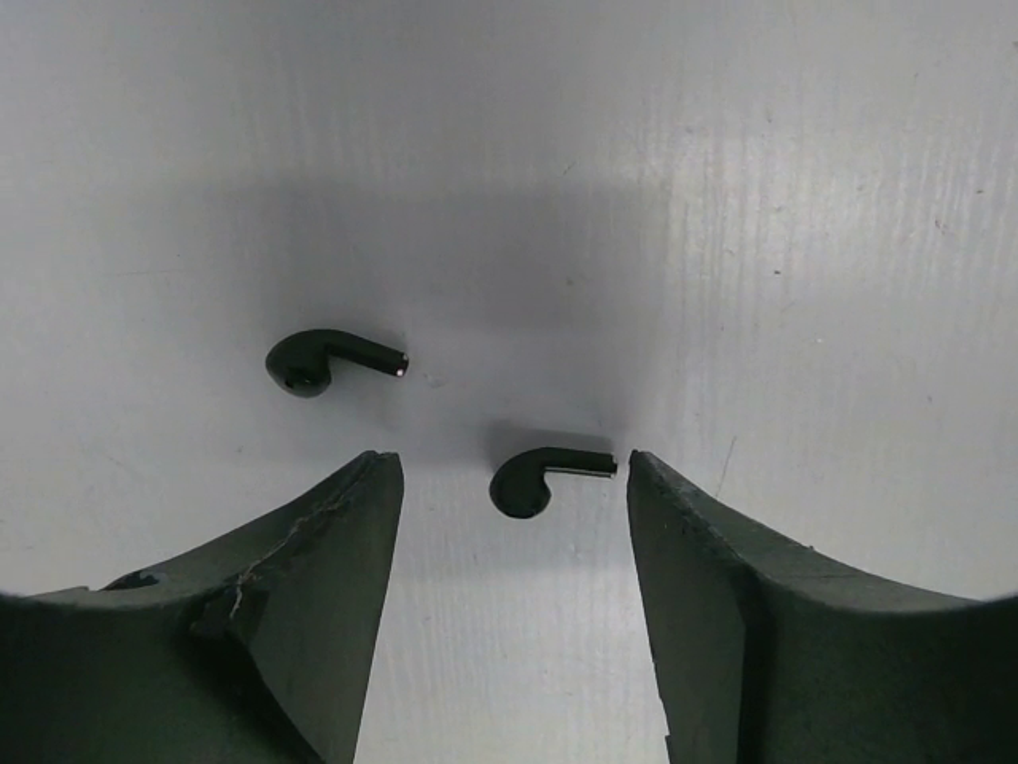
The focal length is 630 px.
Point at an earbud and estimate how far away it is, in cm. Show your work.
Pixel: (298, 362)
Edge pixels: (269, 372), (385, 346)
Apparent span = √((385 − 269)² + (372 − 346)²) = 119 px
Real span ≈ 2.8 cm
Depth = focal length × real span / apparent span = 630 × 2.8 / 119 = 14.8 cm
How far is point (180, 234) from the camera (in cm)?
14.2
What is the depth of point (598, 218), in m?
0.138
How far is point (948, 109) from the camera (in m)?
0.128
